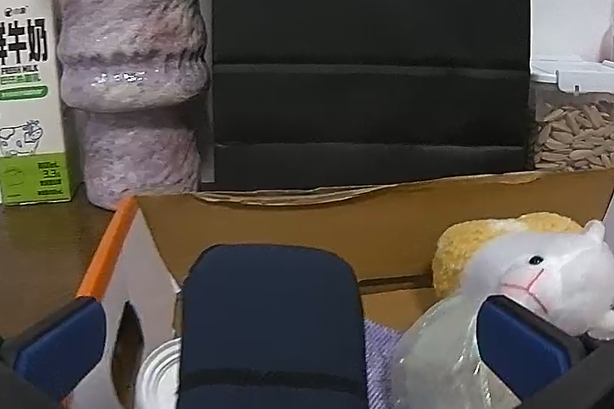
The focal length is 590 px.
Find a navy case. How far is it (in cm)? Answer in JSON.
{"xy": [270, 353], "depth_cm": 19.8}
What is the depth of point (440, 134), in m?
0.46
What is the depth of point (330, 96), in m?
0.46
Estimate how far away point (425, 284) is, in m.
0.35
